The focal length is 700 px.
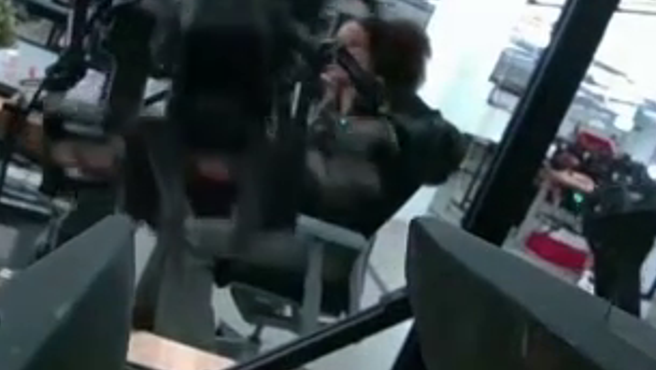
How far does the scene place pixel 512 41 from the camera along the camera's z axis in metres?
5.009

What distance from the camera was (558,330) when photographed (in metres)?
0.074

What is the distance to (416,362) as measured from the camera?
0.766 meters

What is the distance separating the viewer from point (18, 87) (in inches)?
69.68

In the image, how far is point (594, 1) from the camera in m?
0.688

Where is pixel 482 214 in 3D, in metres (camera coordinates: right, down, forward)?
(0.150, 0.027, 0.727)

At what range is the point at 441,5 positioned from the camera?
195.99 inches

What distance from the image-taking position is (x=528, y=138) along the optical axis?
71.2 cm

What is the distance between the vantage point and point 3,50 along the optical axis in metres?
1.877

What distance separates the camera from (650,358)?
7.0cm

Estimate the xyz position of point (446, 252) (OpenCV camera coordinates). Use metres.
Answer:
(0.015, 0.009, 0.095)
